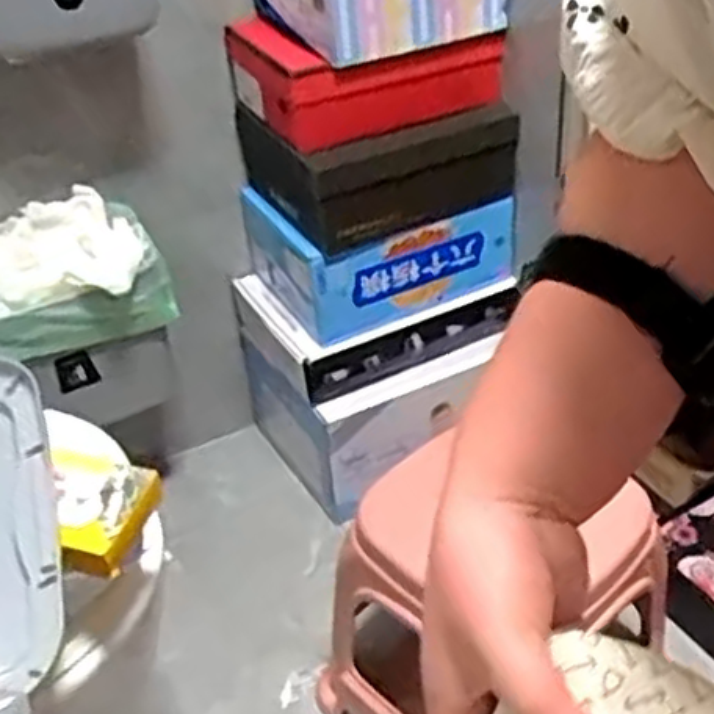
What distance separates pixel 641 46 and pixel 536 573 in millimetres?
204

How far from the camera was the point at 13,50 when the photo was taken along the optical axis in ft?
3.84

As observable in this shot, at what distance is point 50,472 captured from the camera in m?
0.74

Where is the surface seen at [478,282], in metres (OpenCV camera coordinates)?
(0.178, -0.108, 1.401)

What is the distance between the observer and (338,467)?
1377 mm

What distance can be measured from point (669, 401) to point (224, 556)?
111.2cm

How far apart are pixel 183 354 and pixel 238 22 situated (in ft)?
2.11

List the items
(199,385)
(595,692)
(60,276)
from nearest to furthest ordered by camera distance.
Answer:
(595,692)
(60,276)
(199,385)

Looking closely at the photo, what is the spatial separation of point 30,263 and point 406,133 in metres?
0.48

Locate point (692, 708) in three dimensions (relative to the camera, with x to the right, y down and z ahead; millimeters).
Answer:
(113, 119, 310)

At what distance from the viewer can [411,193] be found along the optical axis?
129.8 cm

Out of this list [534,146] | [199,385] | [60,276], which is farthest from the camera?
[199,385]

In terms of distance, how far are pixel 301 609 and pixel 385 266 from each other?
0.48m

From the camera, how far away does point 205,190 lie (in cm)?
151.8

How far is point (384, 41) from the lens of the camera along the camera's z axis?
119.2cm

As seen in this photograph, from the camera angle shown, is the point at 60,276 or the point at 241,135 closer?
the point at 60,276

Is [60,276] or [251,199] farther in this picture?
[251,199]

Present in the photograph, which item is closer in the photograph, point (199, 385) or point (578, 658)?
point (578, 658)

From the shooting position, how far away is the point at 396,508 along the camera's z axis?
104.5 centimetres

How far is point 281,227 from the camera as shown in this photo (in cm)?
131.3

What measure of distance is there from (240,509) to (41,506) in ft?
2.54

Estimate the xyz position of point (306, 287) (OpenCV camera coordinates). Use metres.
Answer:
(-0.063, -0.091, 1.300)

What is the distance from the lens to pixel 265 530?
4.772ft
